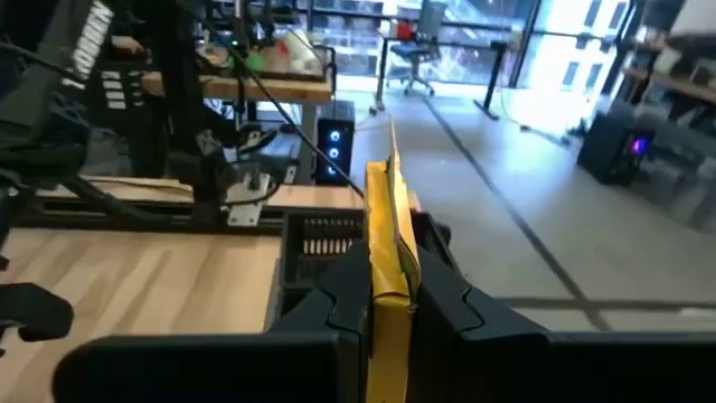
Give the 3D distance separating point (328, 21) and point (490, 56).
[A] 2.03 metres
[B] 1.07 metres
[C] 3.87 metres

A

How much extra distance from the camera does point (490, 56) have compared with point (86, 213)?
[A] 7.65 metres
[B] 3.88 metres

B

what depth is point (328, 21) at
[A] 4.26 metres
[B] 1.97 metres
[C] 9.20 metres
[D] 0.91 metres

A

